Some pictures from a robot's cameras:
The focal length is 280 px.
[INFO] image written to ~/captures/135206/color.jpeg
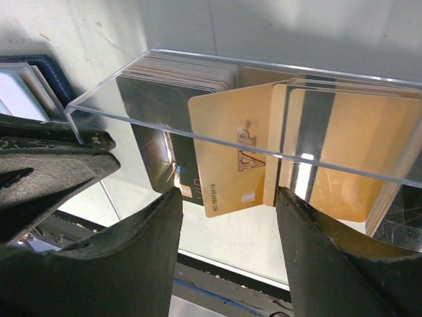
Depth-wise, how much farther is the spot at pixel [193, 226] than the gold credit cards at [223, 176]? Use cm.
12.3 centimetres.
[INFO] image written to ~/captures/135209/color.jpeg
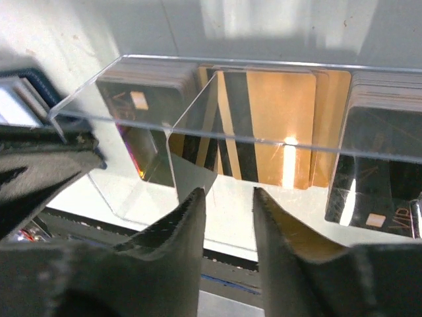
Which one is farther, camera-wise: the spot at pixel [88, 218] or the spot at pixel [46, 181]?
The spot at pixel [88, 218].
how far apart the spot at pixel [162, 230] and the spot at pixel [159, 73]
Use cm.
9.7 centimetres.
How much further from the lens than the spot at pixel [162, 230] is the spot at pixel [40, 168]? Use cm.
6.2 centimetres.
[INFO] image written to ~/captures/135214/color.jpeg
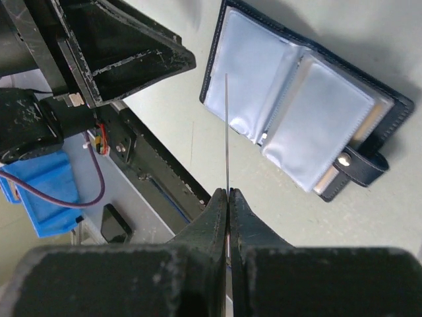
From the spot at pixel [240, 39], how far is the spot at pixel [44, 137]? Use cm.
28.3 centimetres.
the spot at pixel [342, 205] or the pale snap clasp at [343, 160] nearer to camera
The pale snap clasp at [343, 160].
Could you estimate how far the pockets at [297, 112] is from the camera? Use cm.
20.4 centimetres.
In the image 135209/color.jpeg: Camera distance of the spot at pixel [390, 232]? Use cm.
16.0 centimetres.
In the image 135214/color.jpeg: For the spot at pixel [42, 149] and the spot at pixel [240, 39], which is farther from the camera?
The spot at pixel [42, 149].
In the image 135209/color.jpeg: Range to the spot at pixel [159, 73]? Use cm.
15.7 centimetres.
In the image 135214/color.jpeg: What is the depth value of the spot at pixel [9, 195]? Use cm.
69.7 centimetres.
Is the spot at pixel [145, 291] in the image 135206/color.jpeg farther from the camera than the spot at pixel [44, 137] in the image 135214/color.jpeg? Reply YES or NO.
NO.
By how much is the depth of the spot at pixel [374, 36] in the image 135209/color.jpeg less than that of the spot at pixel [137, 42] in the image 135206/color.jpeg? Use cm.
3.9 centimetres.
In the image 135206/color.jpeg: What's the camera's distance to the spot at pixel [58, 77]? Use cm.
19.9 centimetres.
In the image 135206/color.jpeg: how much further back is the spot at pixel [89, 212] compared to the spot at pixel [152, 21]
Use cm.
20.9 centimetres.
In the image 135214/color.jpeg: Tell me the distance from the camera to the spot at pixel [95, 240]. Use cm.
79.6 centimetres.
